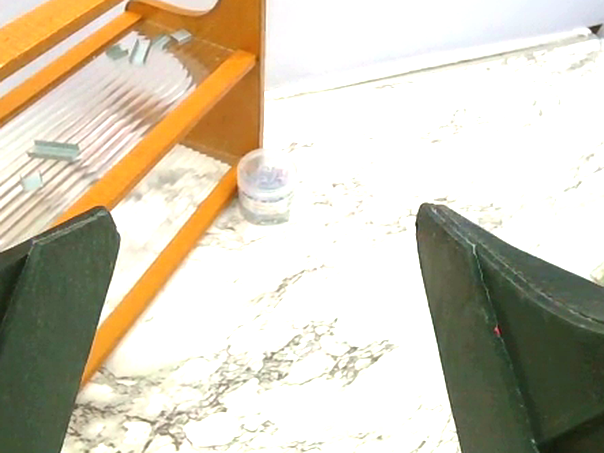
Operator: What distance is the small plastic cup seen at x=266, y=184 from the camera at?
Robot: 19.9 in.
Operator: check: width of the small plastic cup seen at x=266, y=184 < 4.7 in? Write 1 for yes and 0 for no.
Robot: 1
